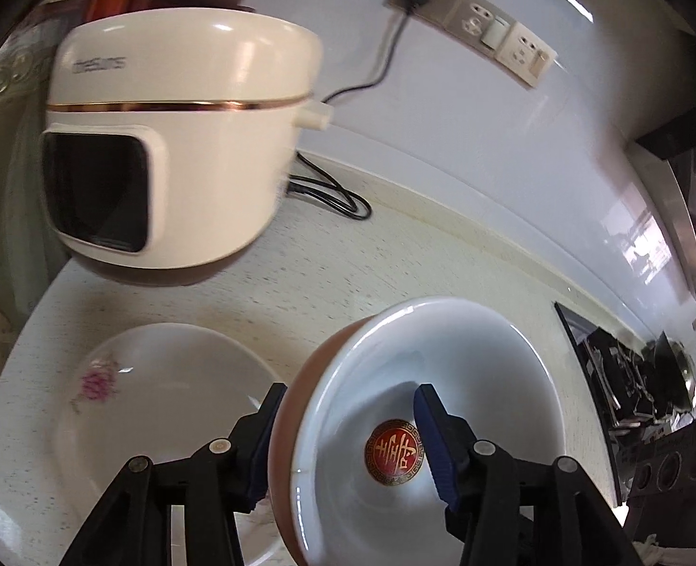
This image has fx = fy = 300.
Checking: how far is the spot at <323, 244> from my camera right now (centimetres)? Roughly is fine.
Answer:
The spot at <323, 244> sits about 34cm away.
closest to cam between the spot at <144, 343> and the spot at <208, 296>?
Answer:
The spot at <144, 343>, it seems.
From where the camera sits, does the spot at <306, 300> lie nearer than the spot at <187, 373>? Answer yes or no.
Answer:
no
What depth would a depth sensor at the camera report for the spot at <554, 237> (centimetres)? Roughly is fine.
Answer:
I'd estimate 50cm.
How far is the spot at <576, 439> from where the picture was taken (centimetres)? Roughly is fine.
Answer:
Looks like 27cm.
